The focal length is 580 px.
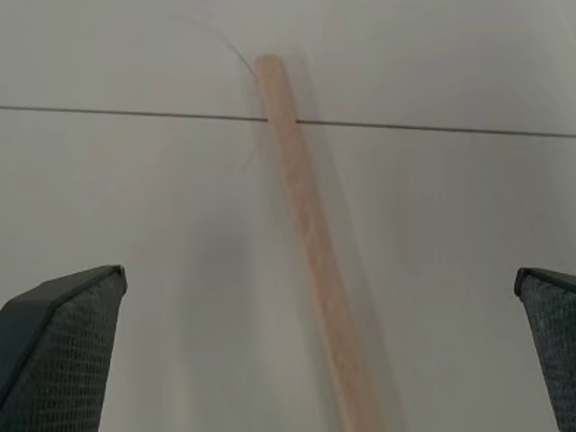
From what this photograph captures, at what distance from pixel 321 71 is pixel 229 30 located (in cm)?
3.2

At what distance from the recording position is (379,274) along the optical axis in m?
0.150

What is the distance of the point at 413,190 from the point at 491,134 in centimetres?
2.9

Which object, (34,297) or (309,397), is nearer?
(34,297)

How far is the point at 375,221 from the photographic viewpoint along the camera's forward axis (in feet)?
0.511

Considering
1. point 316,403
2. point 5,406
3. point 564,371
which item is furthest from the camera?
point 316,403

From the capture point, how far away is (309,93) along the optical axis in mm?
172

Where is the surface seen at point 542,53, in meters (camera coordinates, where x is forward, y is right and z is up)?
(0.174, 0.075, 0.048)

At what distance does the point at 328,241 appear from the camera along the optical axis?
0.154m

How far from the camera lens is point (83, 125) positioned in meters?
0.171

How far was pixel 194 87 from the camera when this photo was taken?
174 mm

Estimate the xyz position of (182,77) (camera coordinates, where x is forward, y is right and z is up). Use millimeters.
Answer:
(176, -32, 42)

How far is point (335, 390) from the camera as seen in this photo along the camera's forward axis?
139mm

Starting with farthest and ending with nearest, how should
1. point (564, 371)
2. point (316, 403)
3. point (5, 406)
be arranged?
1. point (316, 403)
2. point (564, 371)
3. point (5, 406)

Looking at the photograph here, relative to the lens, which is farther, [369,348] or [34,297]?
[369,348]

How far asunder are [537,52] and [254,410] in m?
0.130

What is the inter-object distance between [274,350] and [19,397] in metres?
0.088

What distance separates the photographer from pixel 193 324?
0.146m

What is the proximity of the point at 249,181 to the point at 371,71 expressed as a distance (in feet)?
0.163

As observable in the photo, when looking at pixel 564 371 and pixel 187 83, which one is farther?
pixel 187 83

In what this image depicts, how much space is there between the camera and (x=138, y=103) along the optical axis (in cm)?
17.3

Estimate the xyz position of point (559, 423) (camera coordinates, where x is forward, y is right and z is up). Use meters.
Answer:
(0.090, 0.042, -0.032)
